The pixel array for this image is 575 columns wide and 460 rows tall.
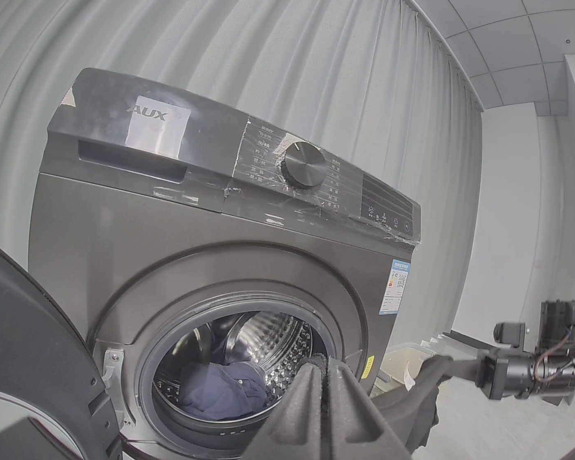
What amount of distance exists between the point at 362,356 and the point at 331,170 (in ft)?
1.148

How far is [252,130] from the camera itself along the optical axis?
242mm

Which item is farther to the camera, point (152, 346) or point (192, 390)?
point (192, 390)

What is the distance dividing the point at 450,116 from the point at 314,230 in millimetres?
2135

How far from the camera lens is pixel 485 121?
1.912m

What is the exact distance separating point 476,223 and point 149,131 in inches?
110.37

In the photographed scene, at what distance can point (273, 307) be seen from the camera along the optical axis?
273 mm

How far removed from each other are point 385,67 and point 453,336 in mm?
2645

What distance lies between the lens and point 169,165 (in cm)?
20.1

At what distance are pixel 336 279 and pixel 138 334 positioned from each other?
27.8 cm

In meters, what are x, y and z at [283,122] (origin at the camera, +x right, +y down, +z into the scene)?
(-0.024, -0.425, 0.808)

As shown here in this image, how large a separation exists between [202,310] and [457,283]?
95.47 inches

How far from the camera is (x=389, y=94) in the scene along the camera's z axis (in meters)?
1.098

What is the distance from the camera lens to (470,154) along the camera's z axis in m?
1.715

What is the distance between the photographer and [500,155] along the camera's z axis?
5.581 feet

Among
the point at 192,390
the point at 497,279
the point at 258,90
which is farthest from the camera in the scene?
the point at 497,279

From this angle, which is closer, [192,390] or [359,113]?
[192,390]

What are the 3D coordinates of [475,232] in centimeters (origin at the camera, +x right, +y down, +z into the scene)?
(209.1, -1.4, 185.0)

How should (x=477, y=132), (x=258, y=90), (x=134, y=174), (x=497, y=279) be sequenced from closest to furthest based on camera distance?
(x=134, y=174) → (x=258, y=90) → (x=497, y=279) → (x=477, y=132)

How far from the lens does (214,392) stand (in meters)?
0.371

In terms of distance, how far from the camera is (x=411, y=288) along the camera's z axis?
1309 mm

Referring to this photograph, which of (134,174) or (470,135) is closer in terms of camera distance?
(134,174)

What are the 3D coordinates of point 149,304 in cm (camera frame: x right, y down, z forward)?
(-15.8, 8.0, 21.5)
